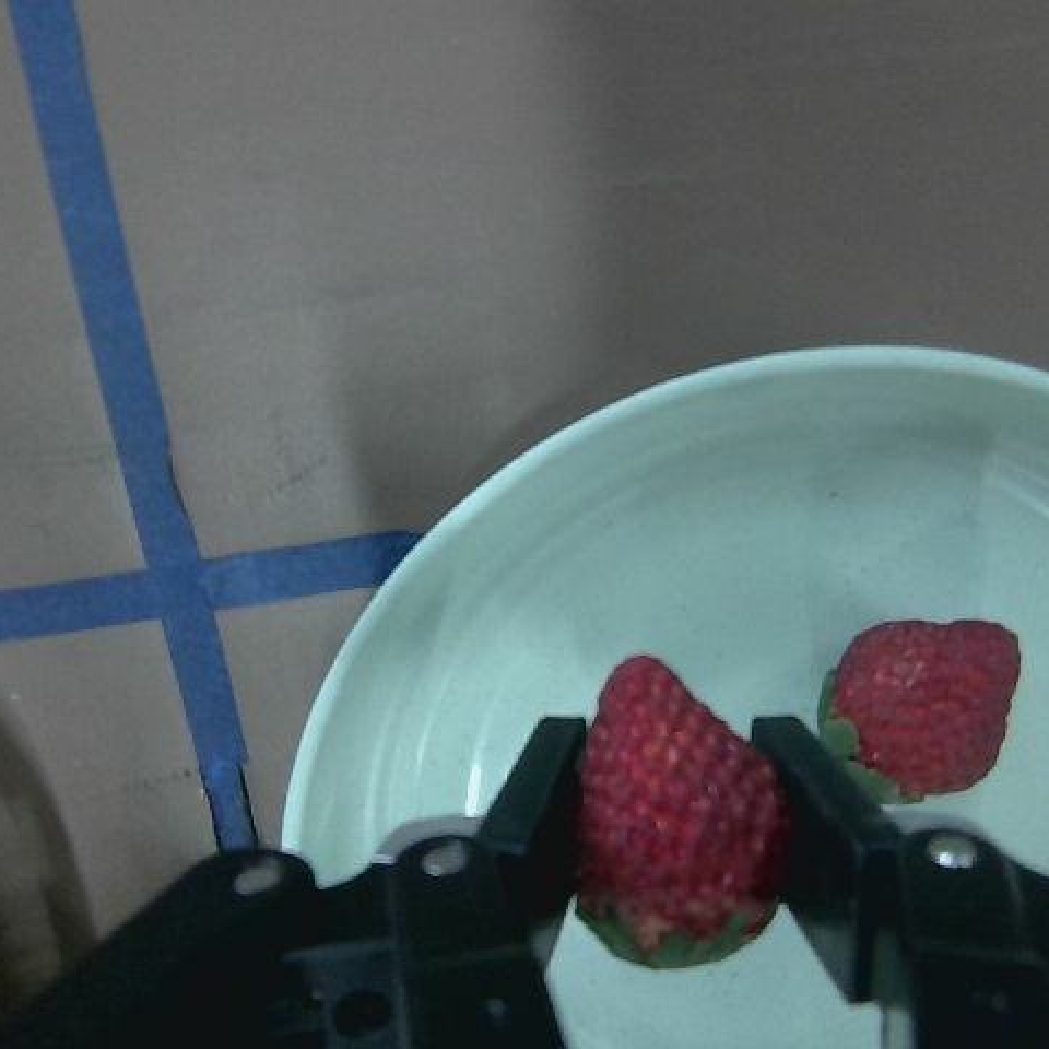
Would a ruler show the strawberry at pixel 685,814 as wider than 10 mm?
Yes.
